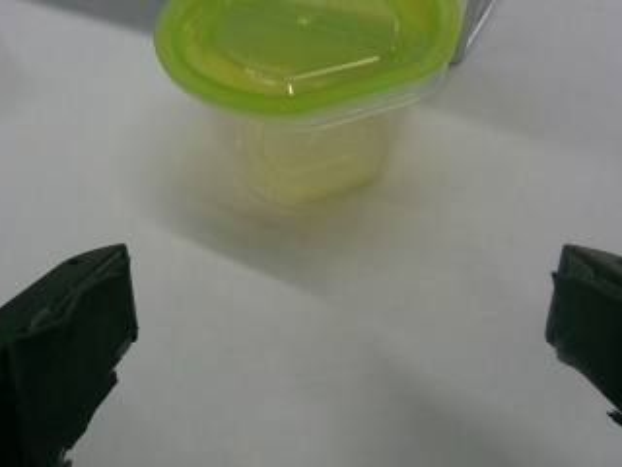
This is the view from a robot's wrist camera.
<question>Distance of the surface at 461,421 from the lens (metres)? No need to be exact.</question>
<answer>Around 0.13 metres.</answer>
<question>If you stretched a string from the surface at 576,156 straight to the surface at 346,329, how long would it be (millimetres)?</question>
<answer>About 127 millimetres.</answer>
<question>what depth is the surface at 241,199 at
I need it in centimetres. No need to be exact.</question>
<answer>Roughly 18 centimetres.</answer>
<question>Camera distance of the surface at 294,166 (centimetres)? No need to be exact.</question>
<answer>Depth: 19 centimetres.</answer>
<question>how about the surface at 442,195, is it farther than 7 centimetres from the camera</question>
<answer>yes</answer>
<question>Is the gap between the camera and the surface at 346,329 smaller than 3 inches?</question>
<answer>no</answer>
